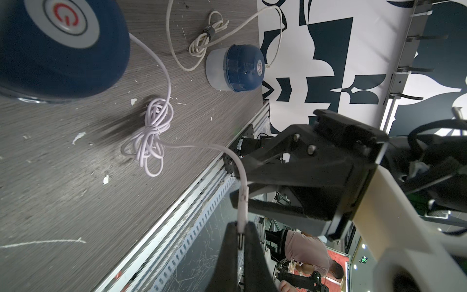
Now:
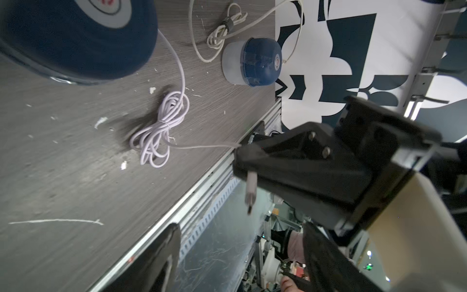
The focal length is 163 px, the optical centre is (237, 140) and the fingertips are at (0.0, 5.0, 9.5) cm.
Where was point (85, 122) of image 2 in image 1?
[62, 138]
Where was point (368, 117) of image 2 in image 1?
[334, 128]
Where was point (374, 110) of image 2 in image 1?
[338, 121]
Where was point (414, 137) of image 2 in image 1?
[370, 140]
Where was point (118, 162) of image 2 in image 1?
[100, 177]
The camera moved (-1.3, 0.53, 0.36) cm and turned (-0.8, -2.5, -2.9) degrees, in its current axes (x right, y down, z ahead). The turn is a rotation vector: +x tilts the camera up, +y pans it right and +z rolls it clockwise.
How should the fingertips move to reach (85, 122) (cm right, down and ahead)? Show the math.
Match in image 1: (62, 138)
Lens distortion: small
Without the rotation = (62, 138) rotated by (0.8, 2.5, 2.9) degrees = (77, 128)
Parallax in x = 77 - 85 = -8 px, too small to triangulate
Estimated depth ≈ 17.9 cm
Right of the camera = (x - centre x) × depth / focal length = (85 - 237) × 17.9 / 163 = -16.7 cm
Down from the camera = (y - centre y) × depth / focal length = (122 - 140) × 17.9 / 163 = -2.0 cm
From the fingertips = (right, down, depth) - fingertips = (-16.7, -2.0, 17.9) - (0.0, 5.0, 9.5) = (-16.7, -7.0, 8.4) cm
If I closed now, would that point be between the fingertips? no
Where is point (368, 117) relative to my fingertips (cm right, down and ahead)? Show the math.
Match in image 1: (334, 128)
Lens distortion: small
Without the rotation = (334, 128) rotated by (0.8, 2.5, 2.9) degrees = (345, 131)
Parallax in x = 345 - 368 = -23 px
Pixels from centre = 345 - 237 = 108 px
Depth = (focal length × move right - pixels from centre × move ahead) / parallax = (163 × (-1.3) - 108 × 0.36) / (-23) = (-211.9 - 38.88) / (-23) = -250.78 / (-23) = 10.9 cm
Right of the camera = (x - centre x) × depth / focal length = (368 - 237) × 10.9 / 163 = 8.8 cm
Down from the camera = (y - centre y) × depth / focal length = (117 - 140) × 10.9 / 163 = -1.5 cm
From the fingertips = (right, down, depth) - fingertips = (8.8, -1.5, 10.9) - (0.0, 5.0, 9.5) = (8.8, -6.5, 1.4) cm
If I closed now, would that point be between the fingertips? no
